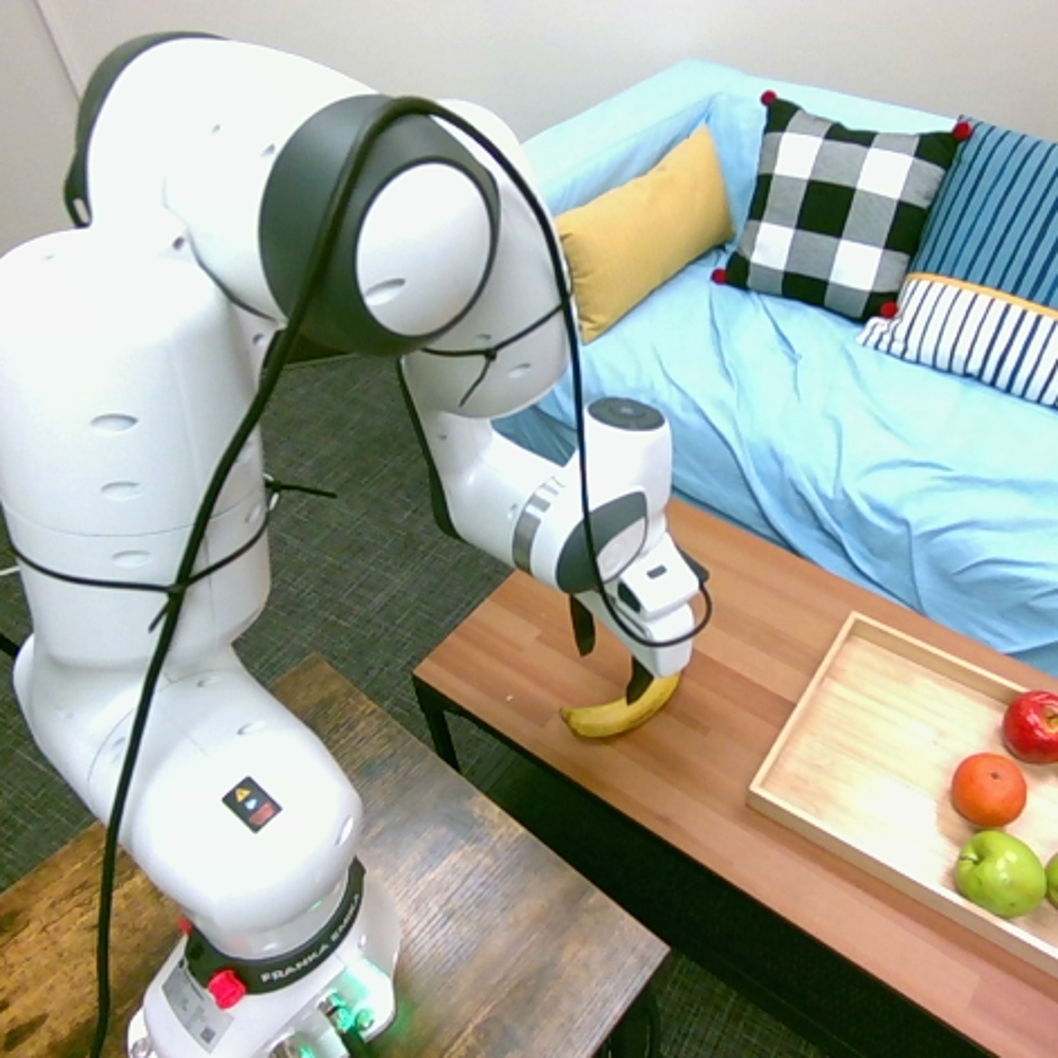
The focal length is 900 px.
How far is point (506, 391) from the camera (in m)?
0.569
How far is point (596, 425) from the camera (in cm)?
77.9
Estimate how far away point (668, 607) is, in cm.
84.6
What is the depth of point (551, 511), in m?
0.748
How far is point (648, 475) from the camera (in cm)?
78.9
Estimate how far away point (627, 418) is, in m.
0.785
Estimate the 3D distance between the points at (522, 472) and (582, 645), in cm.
31.7
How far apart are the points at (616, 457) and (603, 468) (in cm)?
1.6
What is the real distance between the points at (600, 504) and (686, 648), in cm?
20.9
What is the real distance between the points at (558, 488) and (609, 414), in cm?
8.4
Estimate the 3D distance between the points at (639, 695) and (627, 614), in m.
0.125
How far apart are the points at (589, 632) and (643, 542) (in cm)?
24.8
